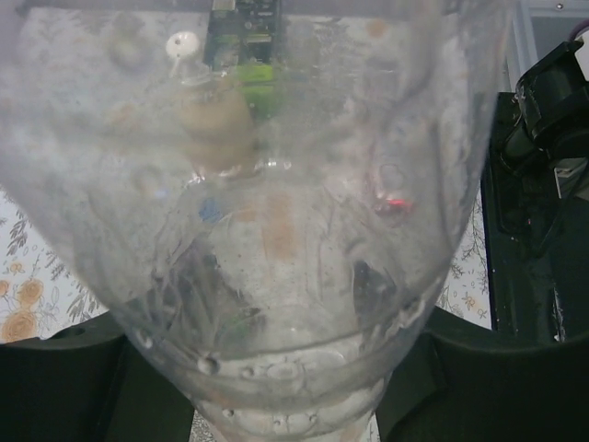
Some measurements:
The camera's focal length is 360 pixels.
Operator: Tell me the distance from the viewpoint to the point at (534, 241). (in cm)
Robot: 40.7 centimeters from the camera.
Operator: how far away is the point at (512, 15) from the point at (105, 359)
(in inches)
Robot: Somewhere around 27.0 inches.
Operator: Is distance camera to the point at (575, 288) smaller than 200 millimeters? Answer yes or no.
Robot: no
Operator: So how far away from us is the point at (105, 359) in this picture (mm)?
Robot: Around 66 millimeters.
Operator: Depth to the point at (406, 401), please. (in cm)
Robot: The camera is 8.2 centimeters from the point at (406, 401).
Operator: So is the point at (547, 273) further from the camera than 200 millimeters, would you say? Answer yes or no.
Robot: yes
